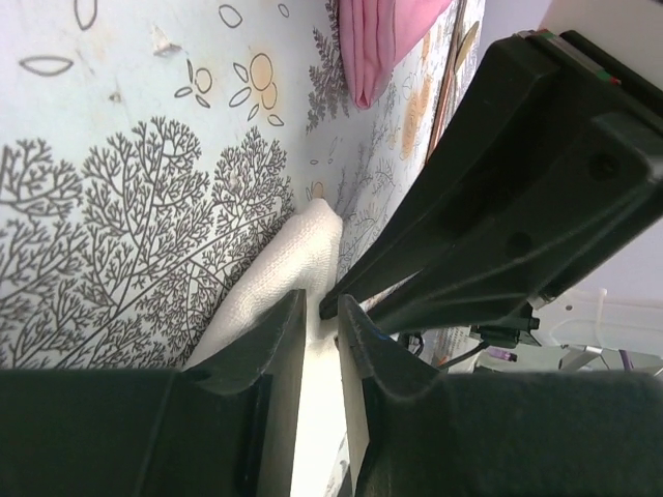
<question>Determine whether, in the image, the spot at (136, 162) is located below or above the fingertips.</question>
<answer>above</answer>
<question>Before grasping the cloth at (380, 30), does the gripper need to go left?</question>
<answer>no</answer>
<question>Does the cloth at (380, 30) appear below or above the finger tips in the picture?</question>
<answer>above</answer>
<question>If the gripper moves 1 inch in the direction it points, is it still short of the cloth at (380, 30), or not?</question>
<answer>yes</answer>
